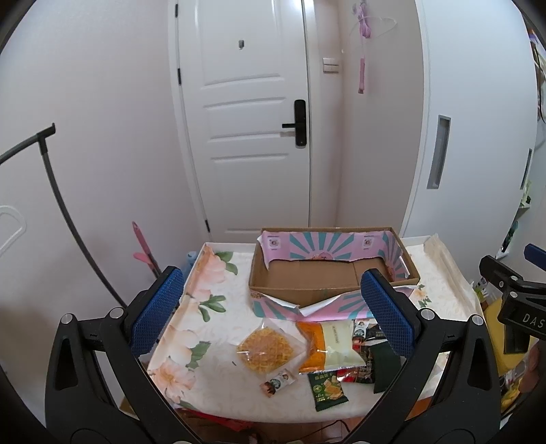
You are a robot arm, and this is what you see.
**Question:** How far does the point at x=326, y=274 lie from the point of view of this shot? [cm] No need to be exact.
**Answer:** Approximately 46 cm.

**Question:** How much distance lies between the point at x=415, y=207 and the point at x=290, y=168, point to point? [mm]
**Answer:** approx 866 mm

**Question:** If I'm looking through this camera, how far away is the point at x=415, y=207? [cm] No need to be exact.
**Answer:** It's roughly 47 cm from the lens.

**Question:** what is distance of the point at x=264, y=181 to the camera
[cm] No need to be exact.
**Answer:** 131 cm or so.

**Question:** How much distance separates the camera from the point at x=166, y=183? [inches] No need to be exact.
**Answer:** 42 in.

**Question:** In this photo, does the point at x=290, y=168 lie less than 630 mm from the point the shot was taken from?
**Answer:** No.

